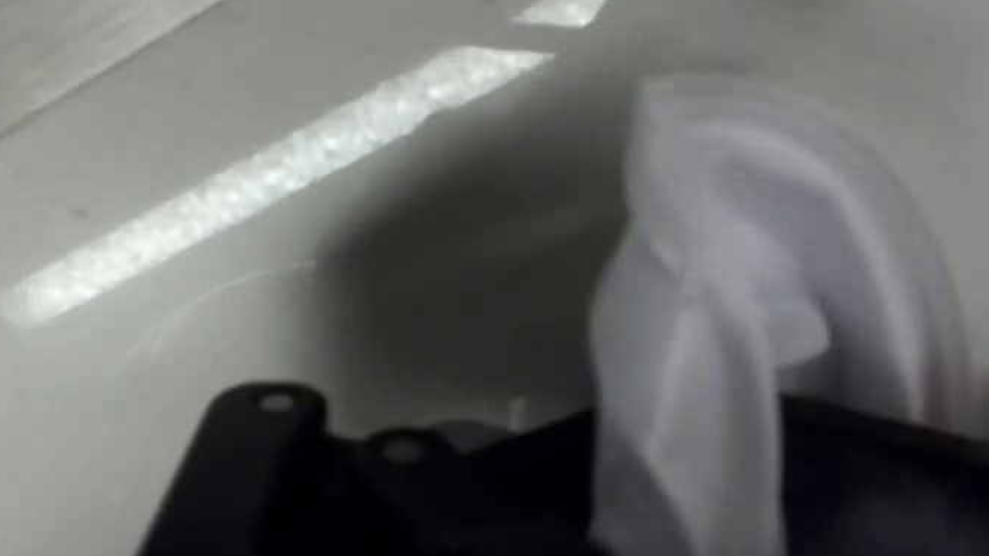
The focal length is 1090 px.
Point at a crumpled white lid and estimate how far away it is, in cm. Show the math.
Pixel: (713, 281)
Opposite edges: (591, 350), (967, 350)
Span in pixels = 967 - 591 = 376 px
True span ≈ 4.9 cm
Depth = focal length * true span / span in pixels = 1090 * 4.9 / 376 = 14.2 cm
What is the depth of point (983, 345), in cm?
13.7
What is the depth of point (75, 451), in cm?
16.5
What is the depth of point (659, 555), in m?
0.10
